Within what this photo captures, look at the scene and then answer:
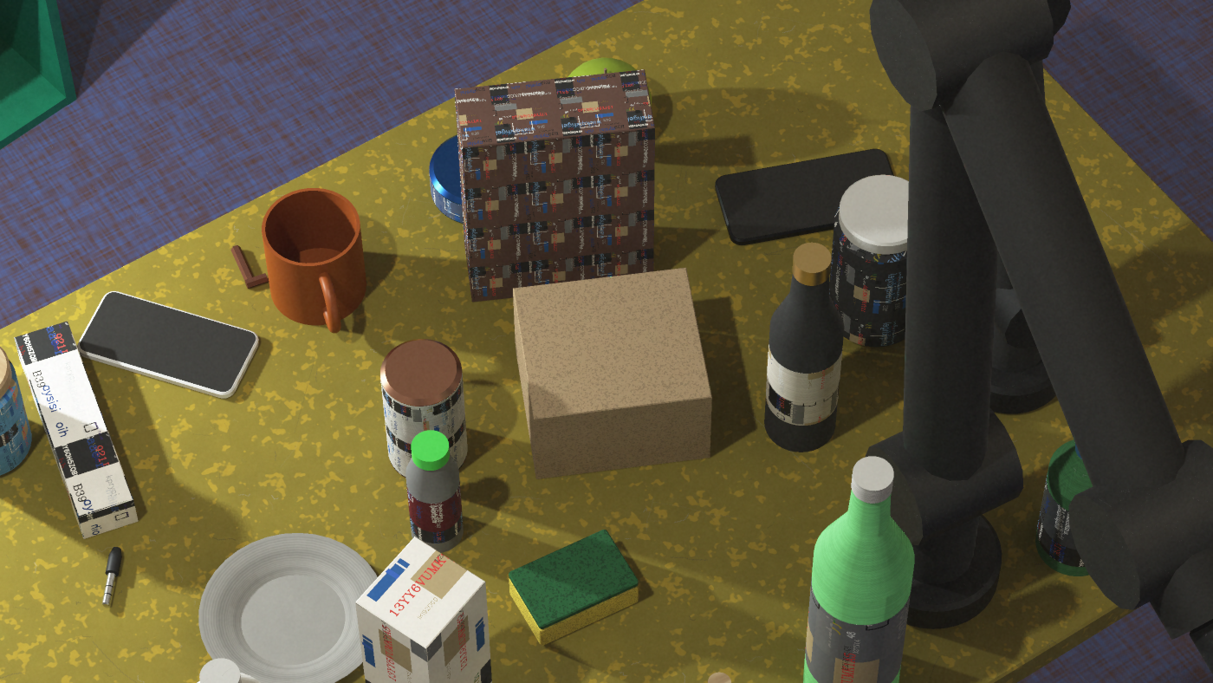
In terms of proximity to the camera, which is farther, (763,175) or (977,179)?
(763,175)

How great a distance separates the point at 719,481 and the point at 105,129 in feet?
4.284

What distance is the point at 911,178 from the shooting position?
236.5 cm

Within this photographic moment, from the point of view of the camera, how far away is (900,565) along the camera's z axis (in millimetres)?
2519

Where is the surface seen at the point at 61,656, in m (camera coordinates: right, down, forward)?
(-0.437, 0.253, 2.710)

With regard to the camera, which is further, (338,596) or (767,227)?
(767,227)

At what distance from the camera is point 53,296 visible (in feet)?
12.236

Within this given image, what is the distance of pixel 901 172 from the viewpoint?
299.1 centimetres

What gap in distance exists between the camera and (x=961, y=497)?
2591 mm

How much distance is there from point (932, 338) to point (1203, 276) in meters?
0.542

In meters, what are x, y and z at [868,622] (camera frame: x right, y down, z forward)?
(0.198, 0.212, 2.547)

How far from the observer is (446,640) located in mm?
2503

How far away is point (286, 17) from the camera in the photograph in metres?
3.963

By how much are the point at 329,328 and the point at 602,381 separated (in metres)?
0.254

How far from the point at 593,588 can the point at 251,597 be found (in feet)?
0.913

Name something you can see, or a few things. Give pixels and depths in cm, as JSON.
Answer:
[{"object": "plate", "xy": [287, 609], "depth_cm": 272.9}, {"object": "box", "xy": [612, 373], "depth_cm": 275.8}]

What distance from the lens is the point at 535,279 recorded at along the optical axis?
2896mm

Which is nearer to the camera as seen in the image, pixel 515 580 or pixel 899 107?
pixel 515 580
